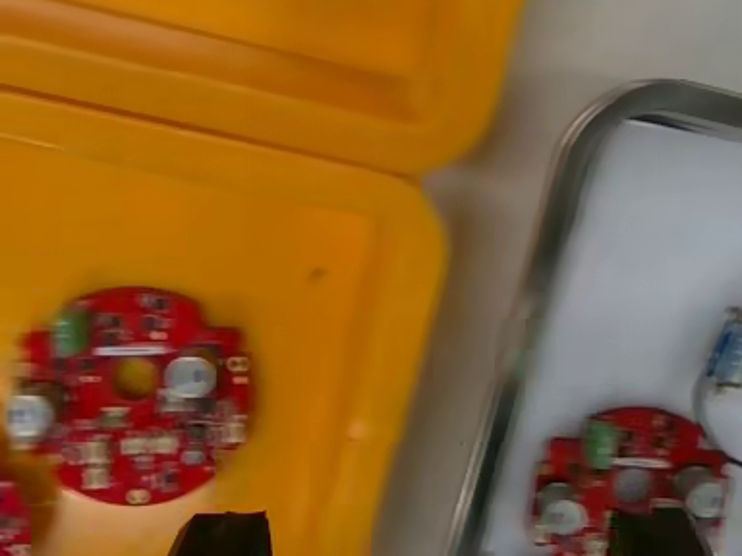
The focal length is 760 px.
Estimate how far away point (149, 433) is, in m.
0.30
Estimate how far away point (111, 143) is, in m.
0.22
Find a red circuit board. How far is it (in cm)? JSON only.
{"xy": [574, 493], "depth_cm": 32.8}
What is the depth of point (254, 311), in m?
0.31
